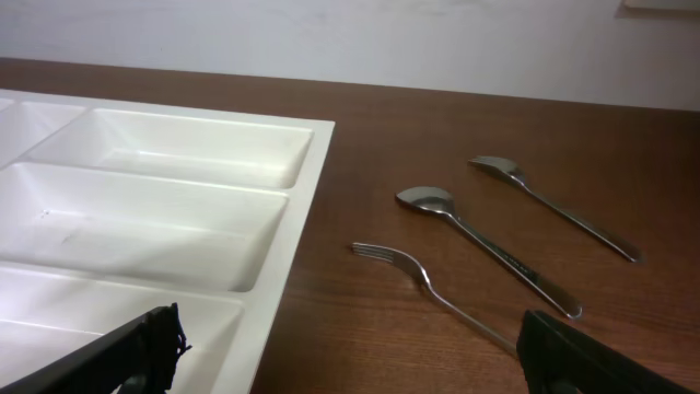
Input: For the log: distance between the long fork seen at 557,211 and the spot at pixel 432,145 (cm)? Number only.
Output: 16.2
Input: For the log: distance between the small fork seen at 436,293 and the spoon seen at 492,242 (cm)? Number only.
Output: 8.5
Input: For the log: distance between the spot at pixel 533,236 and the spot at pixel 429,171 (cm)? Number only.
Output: 13.0
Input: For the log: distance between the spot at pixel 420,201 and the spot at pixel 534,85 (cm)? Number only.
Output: 36.3
